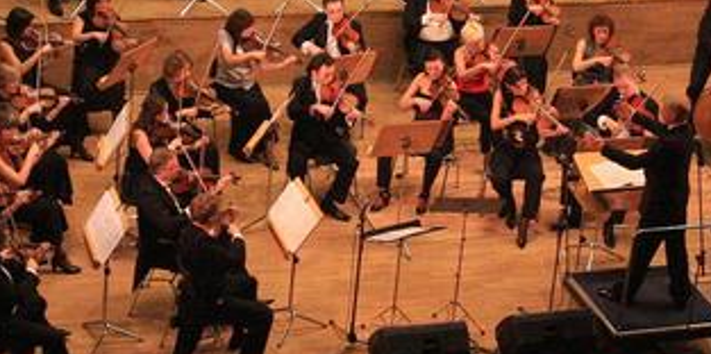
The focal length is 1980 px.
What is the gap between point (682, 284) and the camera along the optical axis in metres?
12.1

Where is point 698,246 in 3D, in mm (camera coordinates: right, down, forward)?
(2390, 483, 13726)

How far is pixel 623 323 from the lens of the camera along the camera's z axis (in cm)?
1189

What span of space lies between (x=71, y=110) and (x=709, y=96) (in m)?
4.70

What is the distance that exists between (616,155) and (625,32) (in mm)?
5079

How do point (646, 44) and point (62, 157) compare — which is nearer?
point (62, 157)

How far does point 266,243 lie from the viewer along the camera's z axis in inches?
529

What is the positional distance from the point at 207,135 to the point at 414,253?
2.16 metres

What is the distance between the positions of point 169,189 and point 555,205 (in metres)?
3.35

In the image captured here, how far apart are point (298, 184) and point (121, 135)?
4.15 ft

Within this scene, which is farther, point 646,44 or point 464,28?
point 646,44

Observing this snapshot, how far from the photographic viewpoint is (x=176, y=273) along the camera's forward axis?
12.3 m

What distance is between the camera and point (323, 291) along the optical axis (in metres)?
12.8

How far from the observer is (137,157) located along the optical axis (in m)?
12.7

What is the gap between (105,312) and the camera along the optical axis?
40.5ft

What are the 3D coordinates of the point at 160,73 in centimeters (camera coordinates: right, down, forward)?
(-154, -82, 1567)

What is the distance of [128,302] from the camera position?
12554 millimetres

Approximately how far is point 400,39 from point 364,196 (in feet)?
7.64

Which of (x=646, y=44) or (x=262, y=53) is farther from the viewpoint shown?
(x=646, y=44)

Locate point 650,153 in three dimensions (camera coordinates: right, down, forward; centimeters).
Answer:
(174, -14, 1159)

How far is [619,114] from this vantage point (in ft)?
44.7
